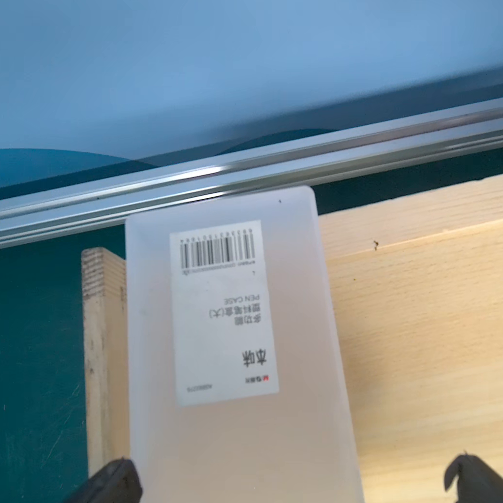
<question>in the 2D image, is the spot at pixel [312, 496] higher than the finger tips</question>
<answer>No</answer>
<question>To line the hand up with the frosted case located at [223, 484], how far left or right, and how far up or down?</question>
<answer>Left by 0.022 m; down by 0.007 m</answer>
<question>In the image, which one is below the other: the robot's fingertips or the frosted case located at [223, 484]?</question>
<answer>The frosted case located at [223, 484]</answer>
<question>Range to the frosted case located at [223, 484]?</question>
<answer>~0.094 m</answer>
